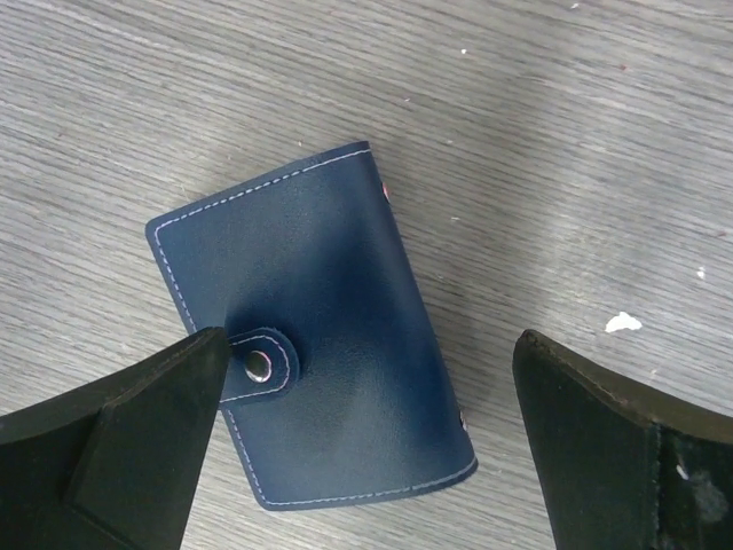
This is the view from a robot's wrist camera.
Question: Please tell me whether the surface at (72, 487) or the surface at (42, 91) is farther from the camera. Answer in a sentence.
Answer: I'd go with the surface at (42, 91).

Question: How long would a straight line from the surface at (1, 25) to the surface at (578, 279) be, in inches? Tell me briefly.
Answer: Estimated: 7.9 inches.

Question: What distance separates the surface at (61, 85) from the camera, in inches? Tell me briefly.
Answer: About 6.3 inches.

Question: What is the distance between the camera and the surface at (578, 279), in inches? Tell me briefly.
Answer: Approximately 6.0 inches.

Question: What distance separates the surface at (699, 395) from the camera, in inches? Tell me briefly.
Answer: Somewhere near 6.2 inches.

